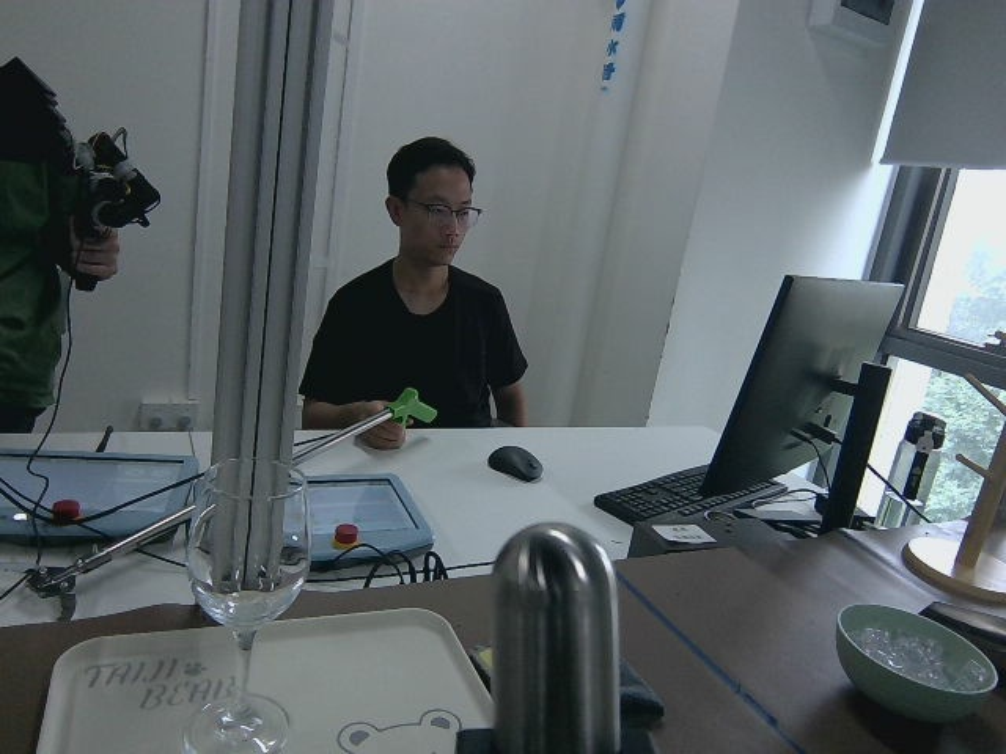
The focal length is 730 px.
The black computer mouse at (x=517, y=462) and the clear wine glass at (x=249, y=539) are 35.8 in apart.
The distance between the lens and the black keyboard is 52.8 in.
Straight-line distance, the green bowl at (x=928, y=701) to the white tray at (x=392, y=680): 17.7 in.
